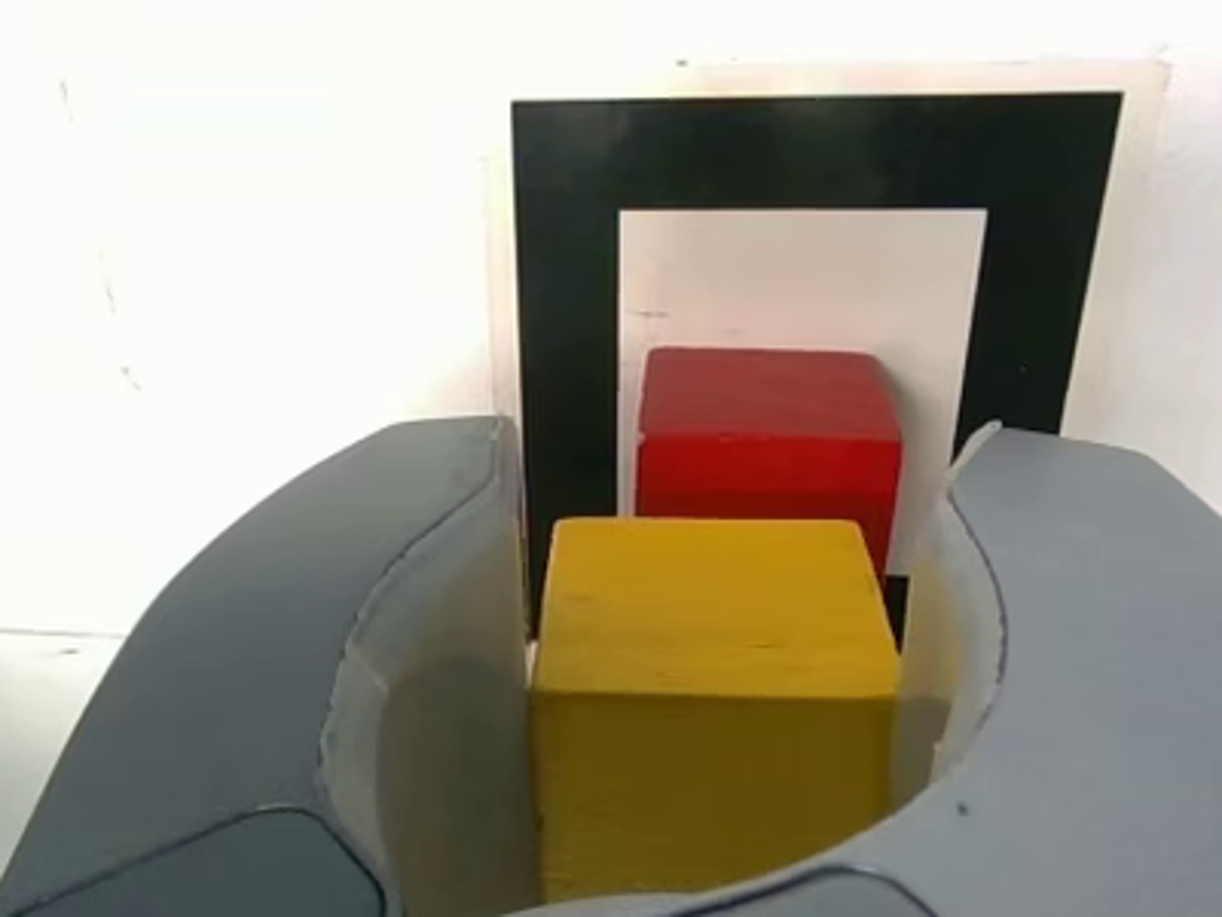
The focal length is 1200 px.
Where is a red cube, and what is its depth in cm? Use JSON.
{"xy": [750, 432], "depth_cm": 18.2}
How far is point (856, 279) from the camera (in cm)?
20.7
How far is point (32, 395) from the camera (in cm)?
23.8
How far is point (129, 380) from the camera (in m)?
0.233
